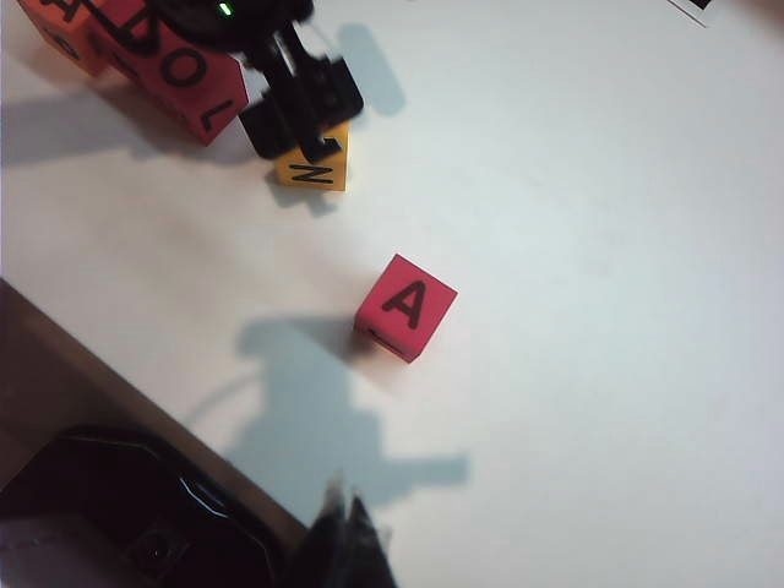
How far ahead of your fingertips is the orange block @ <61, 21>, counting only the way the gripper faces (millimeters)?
The orange block @ <61, 21> is 362 millimeters ahead.
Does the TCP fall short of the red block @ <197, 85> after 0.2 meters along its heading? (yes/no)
yes
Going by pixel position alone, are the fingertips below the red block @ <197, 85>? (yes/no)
Yes.
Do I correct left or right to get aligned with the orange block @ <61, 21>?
Hmm, left.
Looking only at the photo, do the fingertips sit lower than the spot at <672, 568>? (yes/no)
No.
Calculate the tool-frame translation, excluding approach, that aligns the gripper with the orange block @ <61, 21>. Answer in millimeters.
You'd move 234 millimeters to the left and 40 millimeters up.
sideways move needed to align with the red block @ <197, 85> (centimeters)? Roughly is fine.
Maybe 14 centimeters to the left.
